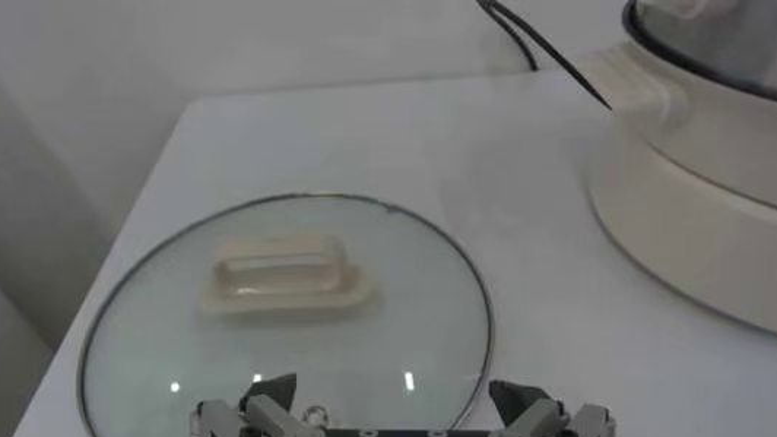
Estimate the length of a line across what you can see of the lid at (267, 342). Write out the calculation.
Real span ≈ 28.3 cm
Opposite edges: (81, 406), (475, 272)
Span in pixels = √((475 - 81)² + (406 - 272)²) = 416 px
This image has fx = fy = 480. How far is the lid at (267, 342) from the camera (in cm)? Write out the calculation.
Distance from the camera = focal length × real span / span in pixels = 480 × 28.3 / 416 = 32.7 cm
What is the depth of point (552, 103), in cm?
55.0
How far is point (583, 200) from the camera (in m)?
0.423
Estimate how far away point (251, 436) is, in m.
0.153
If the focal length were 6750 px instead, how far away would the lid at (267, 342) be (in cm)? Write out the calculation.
Distance from the camera = focal length × real span / span in pixels = 6750 × 28.3 / 416 = 459.2 cm
